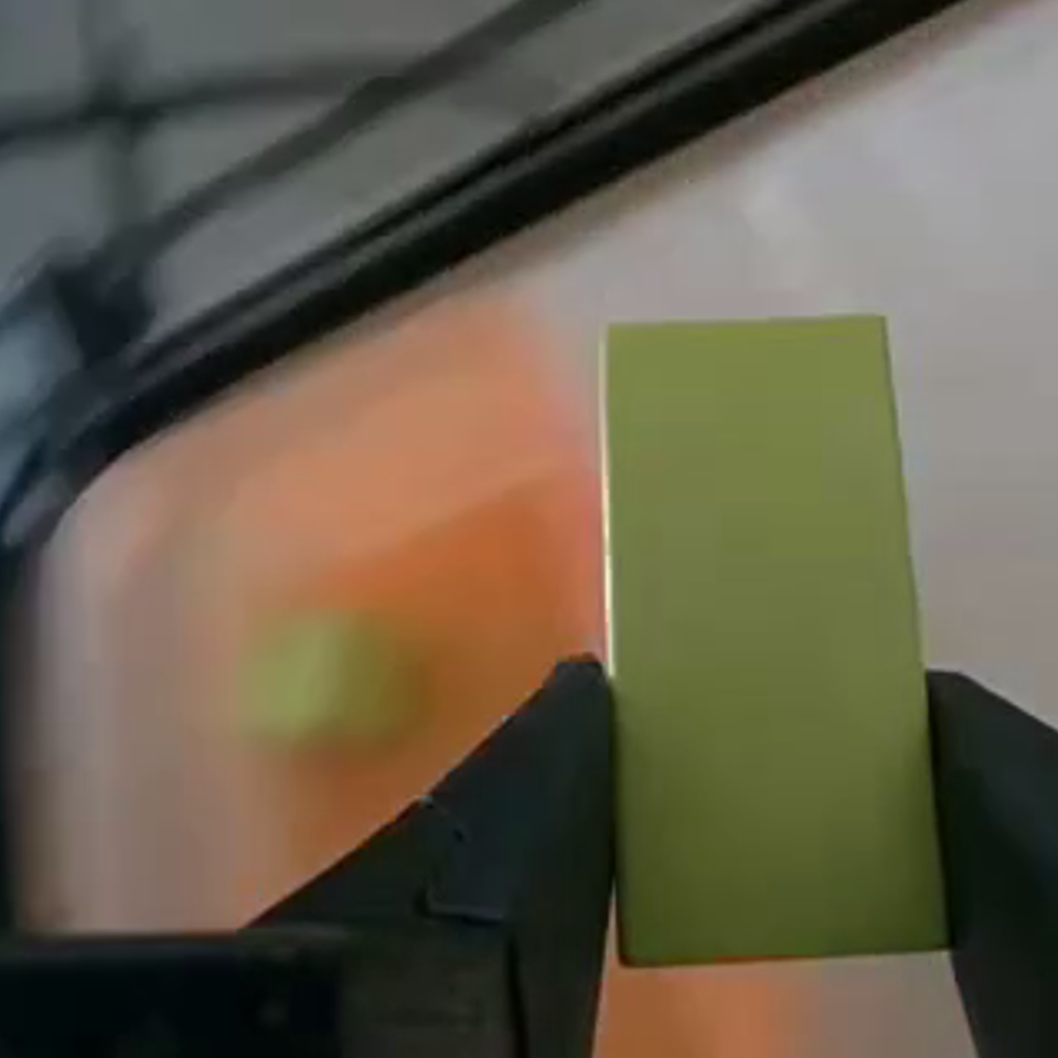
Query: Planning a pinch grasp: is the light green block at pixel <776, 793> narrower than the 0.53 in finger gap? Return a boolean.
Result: False
